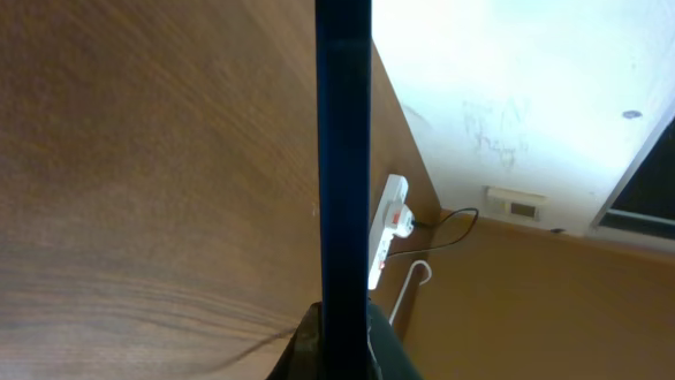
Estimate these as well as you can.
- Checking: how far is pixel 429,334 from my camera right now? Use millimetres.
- around 973 mm
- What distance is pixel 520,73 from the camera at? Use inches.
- around 18.8 in
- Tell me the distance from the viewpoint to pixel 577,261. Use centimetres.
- around 89.5 cm
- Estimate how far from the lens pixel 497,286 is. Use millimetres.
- around 948 mm
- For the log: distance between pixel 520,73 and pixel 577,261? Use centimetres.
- around 63.8 cm
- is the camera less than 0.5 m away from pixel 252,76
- yes
